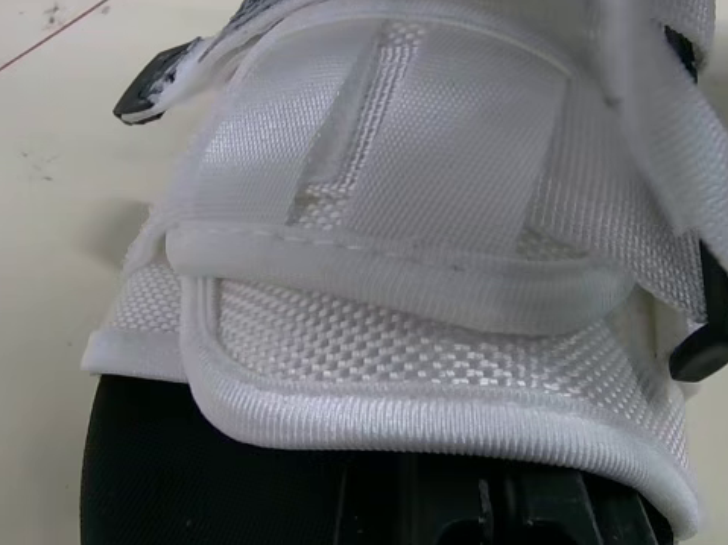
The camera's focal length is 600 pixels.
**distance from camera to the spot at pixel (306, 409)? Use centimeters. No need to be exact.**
6 centimeters

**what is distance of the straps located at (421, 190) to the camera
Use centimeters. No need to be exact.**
7 centimeters

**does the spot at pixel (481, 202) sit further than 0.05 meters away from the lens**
yes

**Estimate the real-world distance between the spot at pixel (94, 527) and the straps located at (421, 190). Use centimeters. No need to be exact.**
7 centimeters

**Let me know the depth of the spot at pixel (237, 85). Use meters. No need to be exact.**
0.09 meters

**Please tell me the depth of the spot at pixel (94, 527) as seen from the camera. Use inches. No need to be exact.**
4 inches

